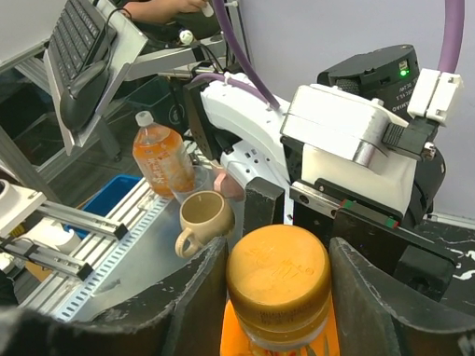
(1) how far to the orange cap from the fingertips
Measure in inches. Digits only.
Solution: 1.0
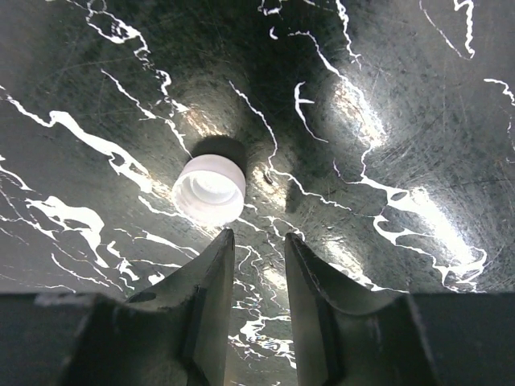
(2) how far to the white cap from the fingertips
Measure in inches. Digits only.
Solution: 1.2
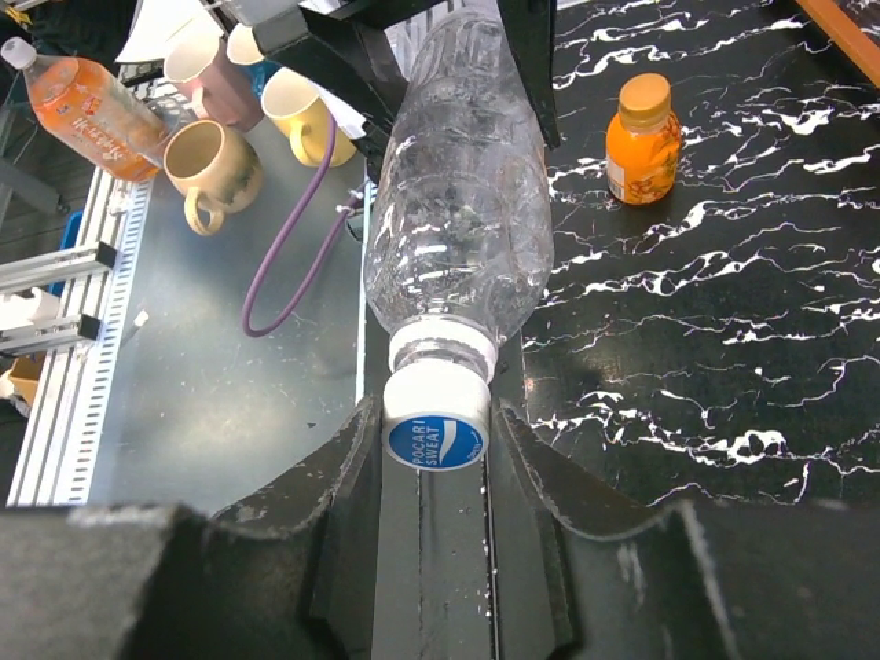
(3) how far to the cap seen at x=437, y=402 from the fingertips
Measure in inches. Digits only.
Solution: 0.7
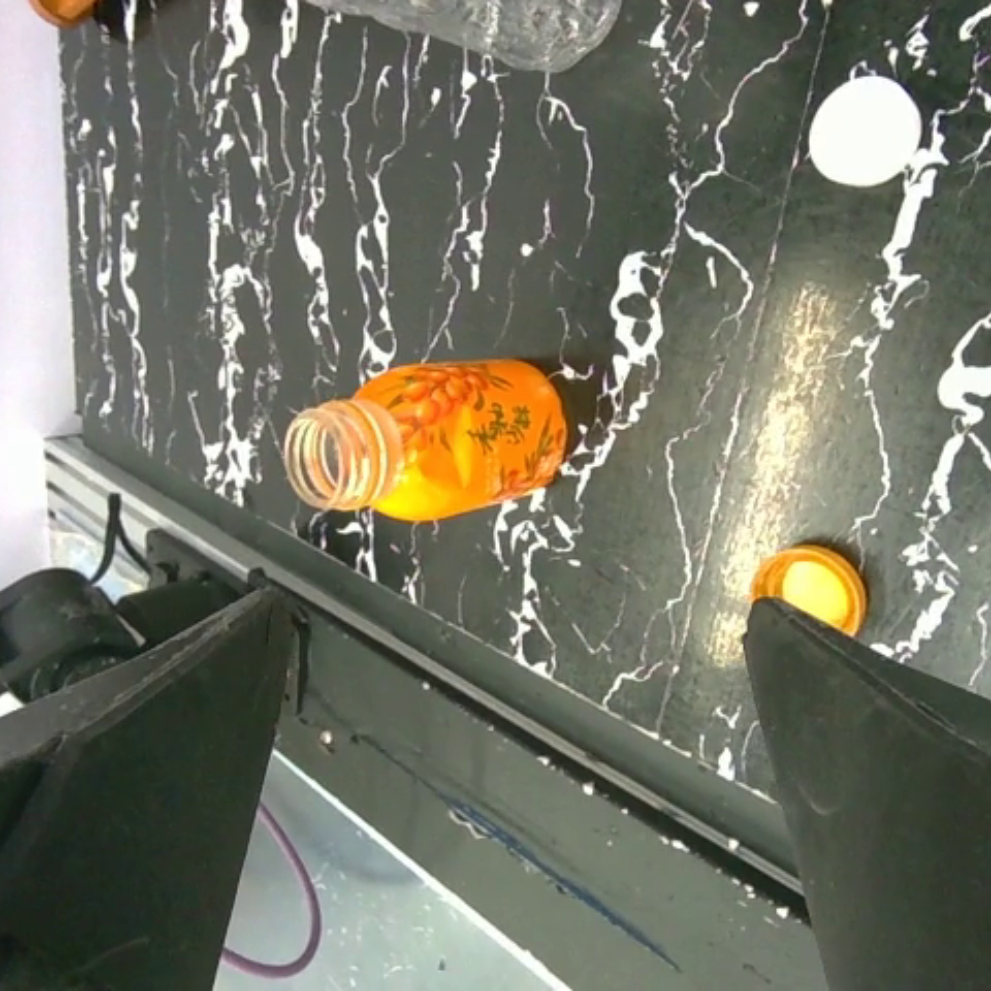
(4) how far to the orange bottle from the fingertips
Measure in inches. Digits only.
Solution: 6.4
